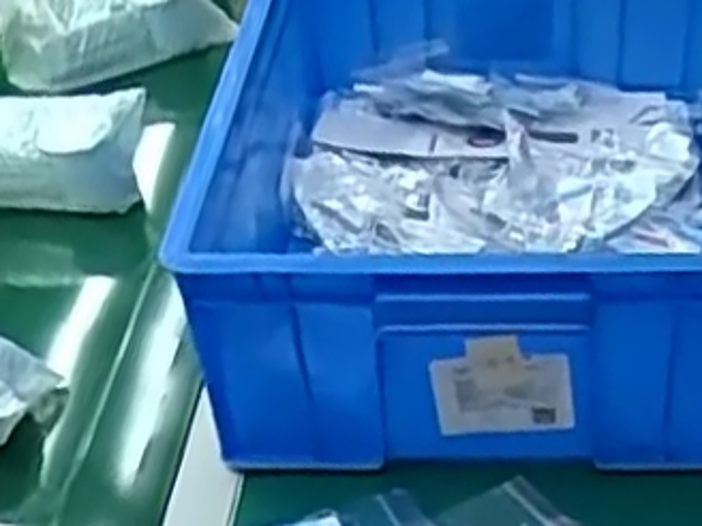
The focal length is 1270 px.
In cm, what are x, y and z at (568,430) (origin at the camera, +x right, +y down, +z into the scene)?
(12.9, 9.9, 74.1)

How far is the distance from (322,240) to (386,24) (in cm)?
22.2

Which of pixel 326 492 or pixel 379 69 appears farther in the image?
pixel 379 69

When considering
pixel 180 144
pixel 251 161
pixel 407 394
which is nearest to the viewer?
pixel 407 394

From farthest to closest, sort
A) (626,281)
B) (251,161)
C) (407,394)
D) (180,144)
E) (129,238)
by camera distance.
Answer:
1. (180,144)
2. (129,238)
3. (251,161)
4. (407,394)
5. (626,281)

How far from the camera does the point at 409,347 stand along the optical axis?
0.710m

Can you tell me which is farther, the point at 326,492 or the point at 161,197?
the point at 161,197

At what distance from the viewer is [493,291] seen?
66.2 centimetres

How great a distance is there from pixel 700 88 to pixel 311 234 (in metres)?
0.349

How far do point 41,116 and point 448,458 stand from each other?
17.51 inches

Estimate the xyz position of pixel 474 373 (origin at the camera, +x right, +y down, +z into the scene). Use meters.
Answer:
(0.070, 0.063, 0.722)

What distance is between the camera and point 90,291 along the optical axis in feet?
3.582

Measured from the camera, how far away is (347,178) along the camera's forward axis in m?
0.965

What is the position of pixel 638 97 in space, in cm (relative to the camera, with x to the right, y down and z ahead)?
(23.7, -13.6, 104.5)

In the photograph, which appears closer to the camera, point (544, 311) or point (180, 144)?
point (544, 311)

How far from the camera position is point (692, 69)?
1033mm

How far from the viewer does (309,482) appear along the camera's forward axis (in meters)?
0.768

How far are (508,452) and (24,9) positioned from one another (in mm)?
635

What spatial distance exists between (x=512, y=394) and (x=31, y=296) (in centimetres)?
49.6

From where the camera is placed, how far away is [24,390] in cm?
84.8

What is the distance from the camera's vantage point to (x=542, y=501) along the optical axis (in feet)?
2.396

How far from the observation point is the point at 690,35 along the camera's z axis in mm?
1023

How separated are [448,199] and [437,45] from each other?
0.175 meters
